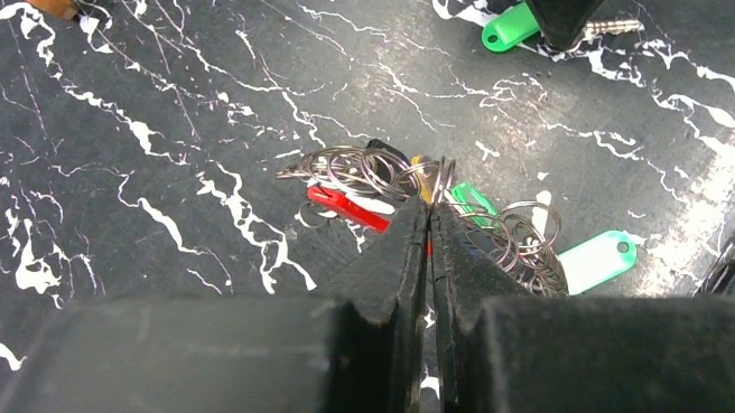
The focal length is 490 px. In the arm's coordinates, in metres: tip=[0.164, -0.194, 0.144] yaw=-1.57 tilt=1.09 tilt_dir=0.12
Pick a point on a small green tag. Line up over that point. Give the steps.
Small green tag: pixel (601, 259)
Going straight down, the gripper lands at: (481, 225)
Gap right in the picture ≈ 0.064 m
Gap up in the picture ≈ -0.018 m
Picture right, in the arm's axes = (cos(yaw), sin(yaw)) = (cos(-1.57), sin(-1.57)) = (0.001, -1.000)
Picture up, in the arm's axes = (-sin(yaw), cos(yaw)) = (1.000, 0.001)
Move = gap right × picture right + gap up × picture up = 0.064 × (0.001, -1.000) + (-0.018) × (1.000, 0.001) = (-0.018, -0.064) m
Goal = tip + move = (0.164, -0.194) + (-0.018, -0.064) = (0.146, -0.258) m
Distance to move = √((-0.018)² + (-0.064)²) = 0.066 m
Already lined up (within 0.02 m)? 0.066 ≥ 0.02, so no
